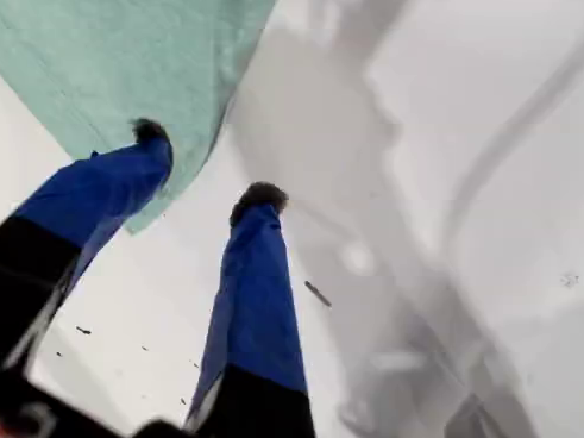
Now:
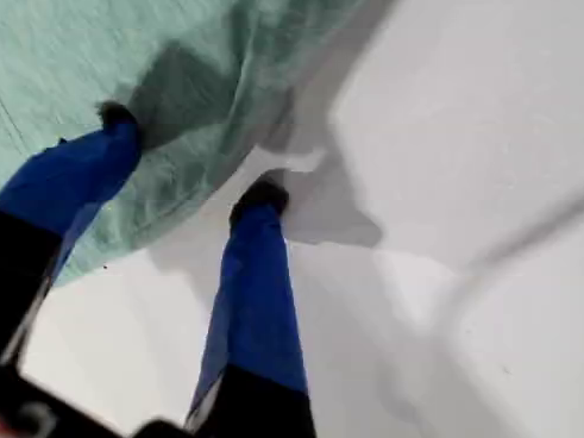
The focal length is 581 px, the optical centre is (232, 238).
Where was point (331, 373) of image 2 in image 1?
[330, 230]
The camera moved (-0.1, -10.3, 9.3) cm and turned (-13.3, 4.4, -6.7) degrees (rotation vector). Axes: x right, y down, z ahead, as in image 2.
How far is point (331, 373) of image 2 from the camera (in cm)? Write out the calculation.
Match in image 1: (330, 230)
Lens distortion: small
With the camera's turn undone = (330, 230) rotated by (13.3, -4.4, 6.7) degrees = (295, 103)
Disparity in y = 103 - 373 = -270 px
Pixels from centre = 103 - 238 = -135 px
Depth = (focal length * move down - pixels from centre * move ahead) / disparity = (581 * (-10.3) - (-135) * 9.3) / (-270) = (-5984.3 - (-1255.5)) / (-270) = -4728.8 / (-270) = 17.5 cm
